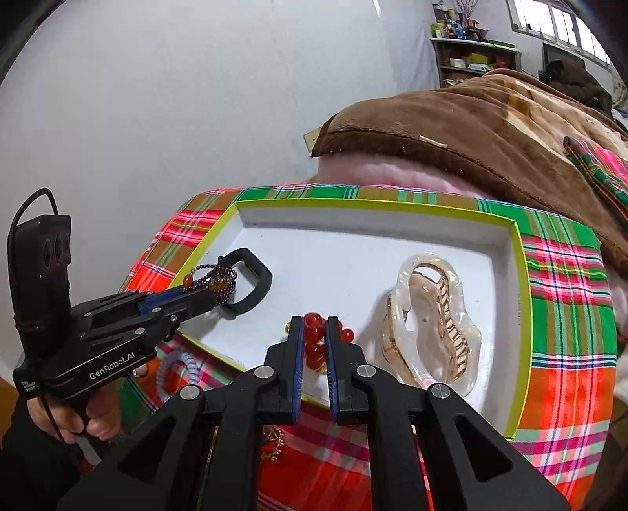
the spot at (338, 215) camera depth (m): 0.212
the spot at (376, 276) distance to camera (m): 0.181
the spot at (140, 401) camera range (m): 0.165
closer to camera (the spot at (182, 261) vs the spot at (378, 390)): spot at (378, 390)
the spot at (375, 435) distance to camera (m): 0.049
